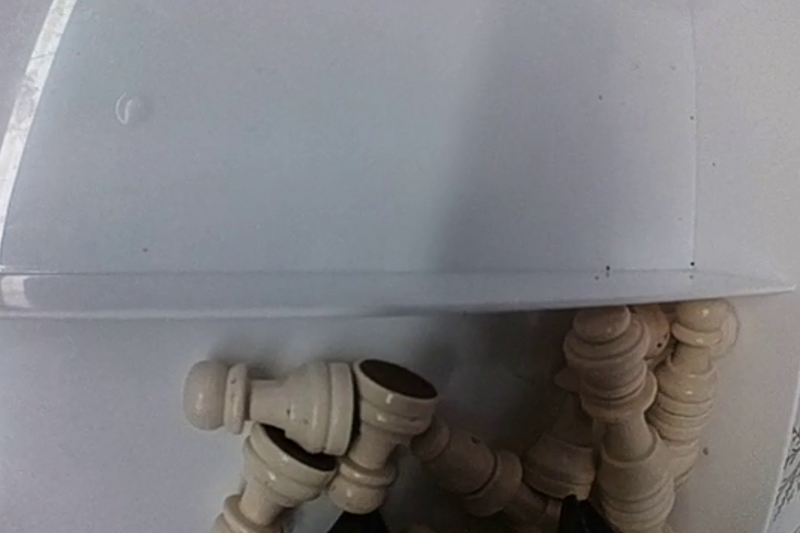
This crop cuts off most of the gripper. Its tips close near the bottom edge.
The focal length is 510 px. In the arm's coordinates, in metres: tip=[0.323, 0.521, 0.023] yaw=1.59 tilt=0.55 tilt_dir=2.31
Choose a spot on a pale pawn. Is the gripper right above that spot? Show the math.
Pale pawn: at (285, 476)
Going straight down, the gripper lands at: (453, 510)
Error right in the picture ≈ -0.034 m
Error up in the picture ≈ 0.020 m
Picture right, in the arm's axes = (cos(yaw), sin(yaw)) = (cos(1.59), sin(1.59)) = (-0.019, 1.000)
Picture up, in the arm's axes = (-sin(yaw), cos(yaw)) = (-1.000, -0.019)
Move = error right × picture right + error up × picture up = -0.034 × (-0.019, 1.000) + 0.020 × (-1.000, -0.019) = (-0.019, -0.034) m
Target = tip + move = (0.323, 0.521) + (-0.019, -0.034) = (0.304, 0.487) m
Length of the move = √((-0.019)² + (-0.034)²) = 0.039 m
Lined up (within 0.02 m)? 0.039 ≥ 0.02, so no
